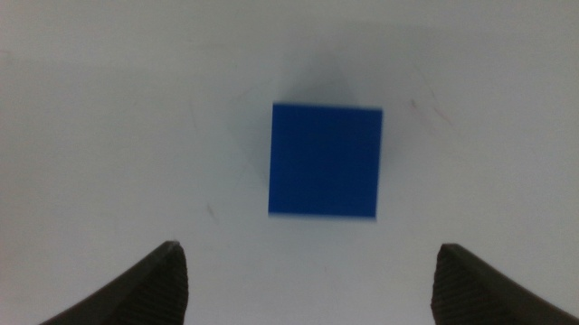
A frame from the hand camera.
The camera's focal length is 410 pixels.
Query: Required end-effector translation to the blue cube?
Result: Right: 0.4in, up: 0.3in, forward: 2.9in
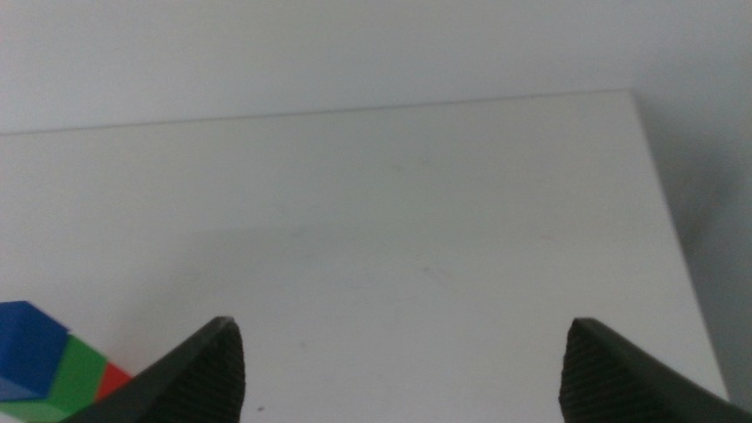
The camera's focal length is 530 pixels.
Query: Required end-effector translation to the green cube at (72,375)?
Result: Left: 8.9in, down: 6.7in, forward: 8.6in
